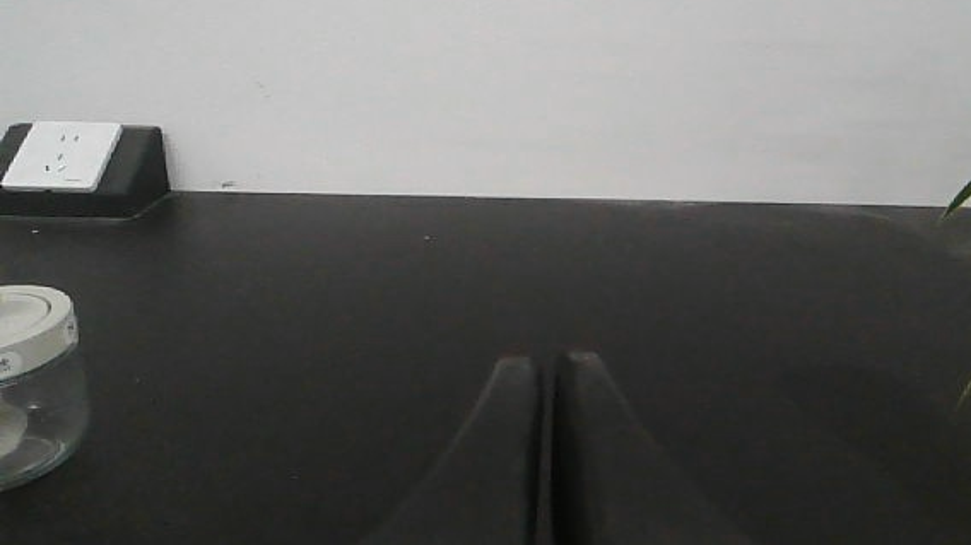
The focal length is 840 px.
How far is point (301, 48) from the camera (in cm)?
82.1
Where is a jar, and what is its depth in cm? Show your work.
Location: (31, 378)
Edge pixels: (45, 287), (45, 474)
Size in the image = 474 - 287 = 187 px
Physical size ≈ 9.2 cm
Depth = focal length · physical size / size in the image = 840 · 9.2 / 187 = 41.3 cm
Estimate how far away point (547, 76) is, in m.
0.833
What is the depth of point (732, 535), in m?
0.077
